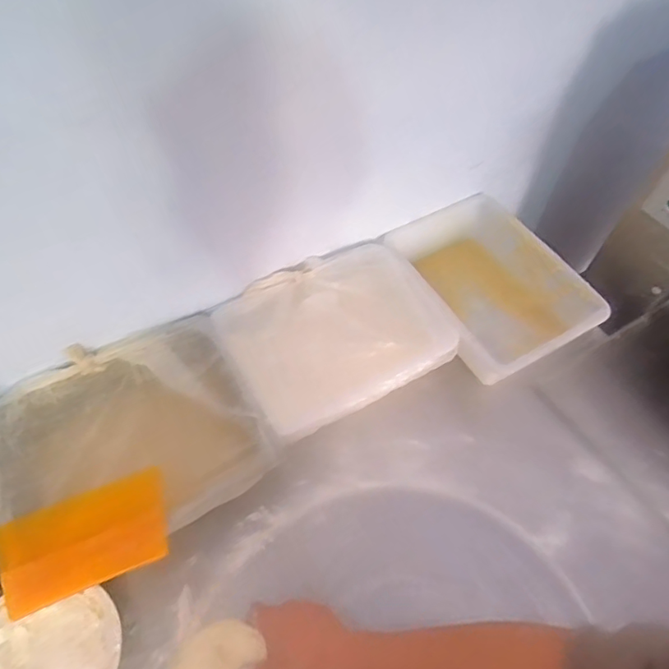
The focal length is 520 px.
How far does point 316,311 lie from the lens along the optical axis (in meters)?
0.777

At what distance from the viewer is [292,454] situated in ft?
2.376

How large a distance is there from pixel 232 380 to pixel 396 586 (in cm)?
34.3

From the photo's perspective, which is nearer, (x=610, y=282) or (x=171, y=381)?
(x=171, y=381)

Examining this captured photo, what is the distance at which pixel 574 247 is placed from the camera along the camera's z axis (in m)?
1.027

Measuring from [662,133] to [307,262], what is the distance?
0.554 meters

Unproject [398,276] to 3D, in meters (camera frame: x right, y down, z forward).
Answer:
(0.097, -0.089, 0.791)

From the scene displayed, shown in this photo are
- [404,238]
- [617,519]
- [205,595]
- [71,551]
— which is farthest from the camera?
[404,238]

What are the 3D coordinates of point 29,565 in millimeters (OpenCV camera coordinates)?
(-321, 243, 544)

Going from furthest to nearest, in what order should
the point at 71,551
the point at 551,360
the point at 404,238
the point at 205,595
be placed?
the point at 404,238, the point at 551,360, the point at 205,595, the point at 71,551

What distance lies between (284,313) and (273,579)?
0.360m

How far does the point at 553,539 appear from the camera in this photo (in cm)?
68.9

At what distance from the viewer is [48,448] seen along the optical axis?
0.629m

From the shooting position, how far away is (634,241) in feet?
2.801

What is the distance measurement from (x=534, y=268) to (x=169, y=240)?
0.572 metres

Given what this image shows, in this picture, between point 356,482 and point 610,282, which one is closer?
point 356,482

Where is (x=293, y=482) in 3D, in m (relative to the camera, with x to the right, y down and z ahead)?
(-0.056, 0.203, 0.712)

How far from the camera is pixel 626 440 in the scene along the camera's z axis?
30.25 inches

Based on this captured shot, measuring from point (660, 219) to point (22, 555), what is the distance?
934mm

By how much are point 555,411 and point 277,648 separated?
0.515 metres

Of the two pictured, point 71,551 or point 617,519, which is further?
point 617,519

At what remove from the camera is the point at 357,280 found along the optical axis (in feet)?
2.591

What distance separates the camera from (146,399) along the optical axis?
27.09 inches
